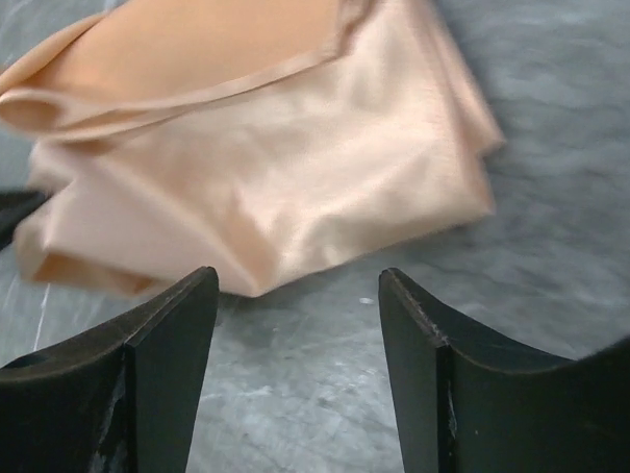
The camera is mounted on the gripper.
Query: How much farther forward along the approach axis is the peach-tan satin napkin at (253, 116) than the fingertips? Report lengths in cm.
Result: 9.6 cm forward.
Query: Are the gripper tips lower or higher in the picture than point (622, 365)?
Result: Higher.
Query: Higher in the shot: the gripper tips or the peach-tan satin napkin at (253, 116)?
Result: The peach-tan satin napkin at (253, 116).
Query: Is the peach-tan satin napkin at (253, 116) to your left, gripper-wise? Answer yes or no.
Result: yes
